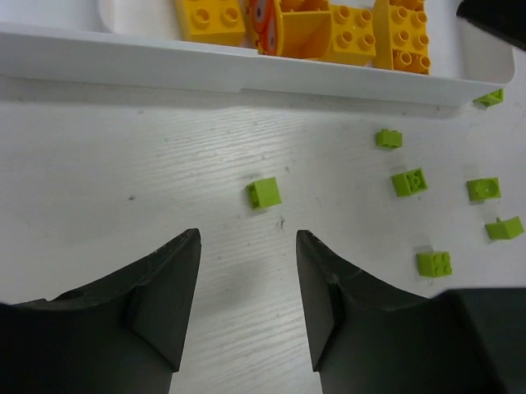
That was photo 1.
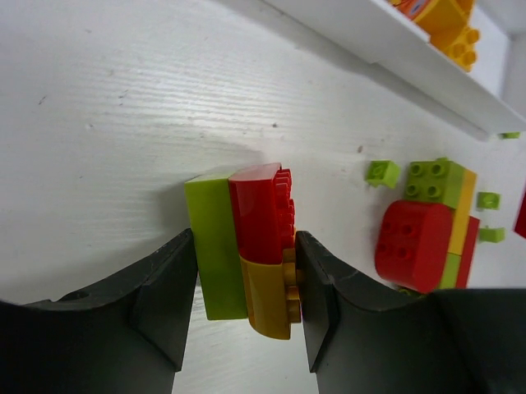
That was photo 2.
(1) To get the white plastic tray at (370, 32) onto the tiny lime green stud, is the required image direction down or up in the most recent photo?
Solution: down
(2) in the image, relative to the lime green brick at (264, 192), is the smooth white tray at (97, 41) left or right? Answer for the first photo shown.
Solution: left
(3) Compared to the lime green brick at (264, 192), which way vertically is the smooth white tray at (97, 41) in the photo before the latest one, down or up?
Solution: up
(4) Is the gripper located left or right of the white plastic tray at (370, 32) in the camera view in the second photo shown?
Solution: left
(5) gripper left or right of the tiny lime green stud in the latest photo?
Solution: left
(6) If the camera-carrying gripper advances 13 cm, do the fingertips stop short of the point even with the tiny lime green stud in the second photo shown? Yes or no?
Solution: no
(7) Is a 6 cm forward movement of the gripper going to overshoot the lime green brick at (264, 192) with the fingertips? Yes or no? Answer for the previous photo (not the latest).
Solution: yes
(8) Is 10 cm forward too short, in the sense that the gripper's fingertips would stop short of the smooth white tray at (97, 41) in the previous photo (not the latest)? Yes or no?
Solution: no
